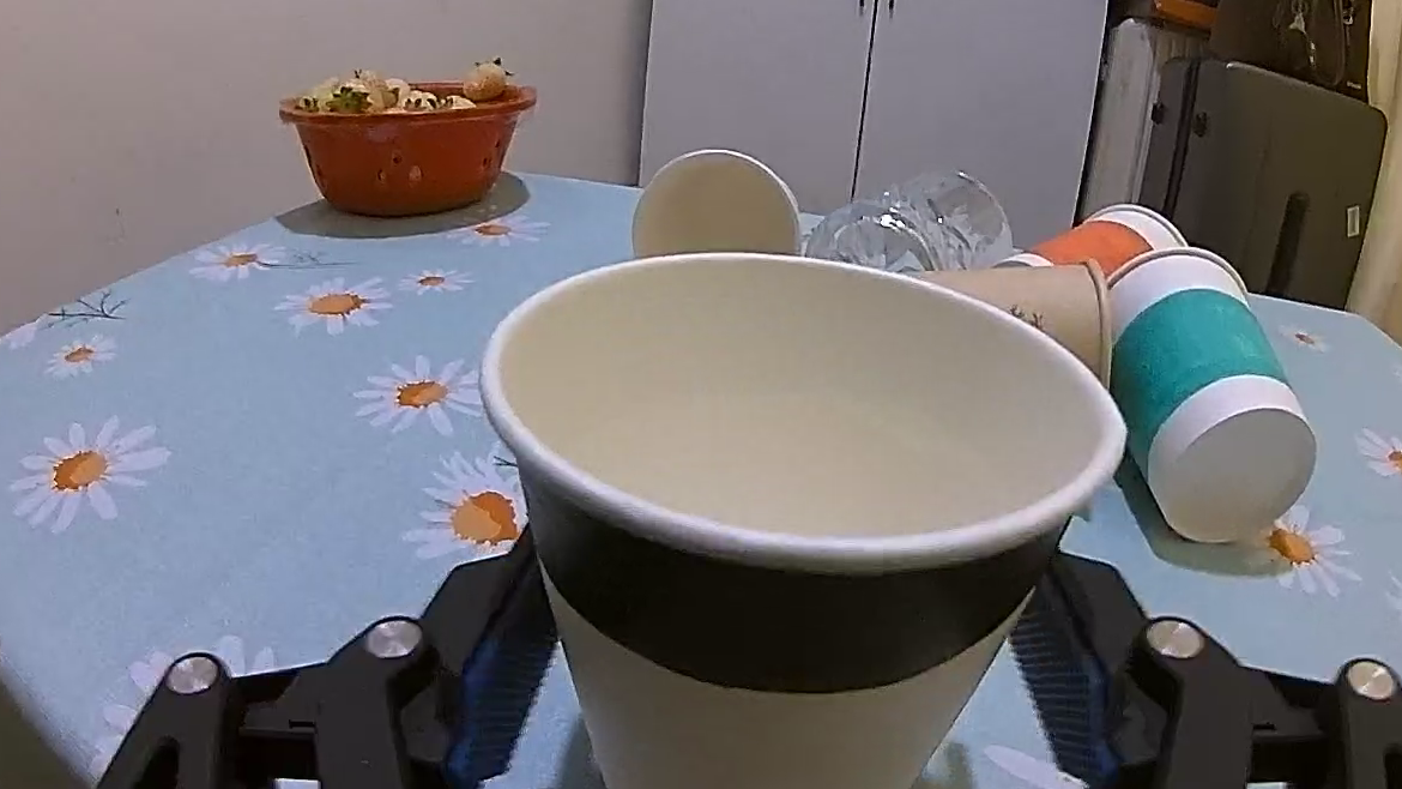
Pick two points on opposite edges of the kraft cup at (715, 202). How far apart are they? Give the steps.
Actual span: about 7.0 cm
Edges: (637, 204), (796, 201)
Span in pixels = sqrt((796 - 637)^2 + (204 - 201)^2) = 159 px
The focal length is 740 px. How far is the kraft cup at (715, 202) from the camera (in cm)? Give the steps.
Distance = focal length * actual span / span in pixels = 740 * 7.0 / 159 = 32.6 cm
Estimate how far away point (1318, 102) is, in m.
0.907
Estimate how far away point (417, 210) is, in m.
0.429
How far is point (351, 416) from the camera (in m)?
0.217
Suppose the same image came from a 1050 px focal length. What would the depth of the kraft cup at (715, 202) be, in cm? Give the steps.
Distance = focal length * actual span / span in pixels = 1050 * 7.0 / 159 = 46.2 cm
